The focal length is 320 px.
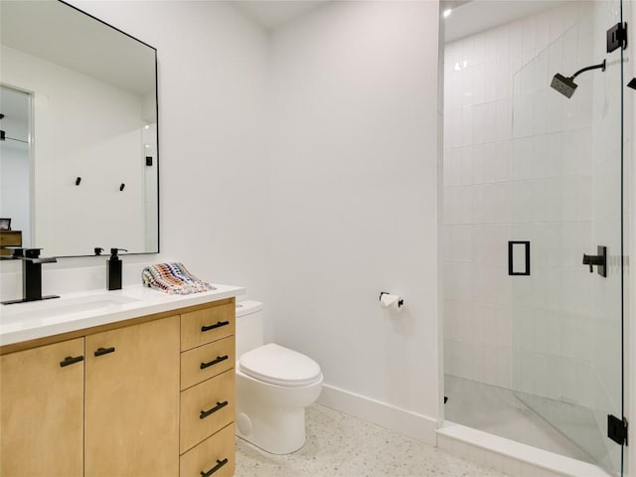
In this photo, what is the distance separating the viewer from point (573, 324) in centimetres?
189

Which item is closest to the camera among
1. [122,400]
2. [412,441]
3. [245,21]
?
[122,400]

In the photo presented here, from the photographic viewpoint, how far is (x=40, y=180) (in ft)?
4.37

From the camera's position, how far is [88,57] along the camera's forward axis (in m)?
1.50

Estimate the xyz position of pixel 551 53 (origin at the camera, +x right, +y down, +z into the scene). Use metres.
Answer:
(1.42, -1.13, 1.93)

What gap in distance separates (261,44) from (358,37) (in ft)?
2.59

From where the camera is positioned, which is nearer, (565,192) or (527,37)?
(565,192)

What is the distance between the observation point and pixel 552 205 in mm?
1970

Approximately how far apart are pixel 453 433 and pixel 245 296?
1494 millimetres

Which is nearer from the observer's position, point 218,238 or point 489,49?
point 218,238

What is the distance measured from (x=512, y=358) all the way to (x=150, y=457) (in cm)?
235

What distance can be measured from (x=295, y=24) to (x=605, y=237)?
237cm

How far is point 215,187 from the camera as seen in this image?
2.04m

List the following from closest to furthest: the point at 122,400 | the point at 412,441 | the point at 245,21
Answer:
the point at 122,400, the point at 412,441, the point at 245,21

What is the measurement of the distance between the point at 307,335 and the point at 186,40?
2038mm

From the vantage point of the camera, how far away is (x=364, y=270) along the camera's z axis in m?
2.05

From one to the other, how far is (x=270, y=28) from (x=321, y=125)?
36.8 inches

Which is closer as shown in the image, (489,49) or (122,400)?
(122,400)

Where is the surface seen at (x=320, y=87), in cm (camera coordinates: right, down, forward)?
(2, -105, 222)

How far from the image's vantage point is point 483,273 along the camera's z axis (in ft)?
8.20

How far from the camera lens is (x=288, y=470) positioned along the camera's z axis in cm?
157

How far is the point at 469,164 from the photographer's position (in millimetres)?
2561

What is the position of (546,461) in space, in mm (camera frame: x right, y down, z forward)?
(1075, 1051, 1495)
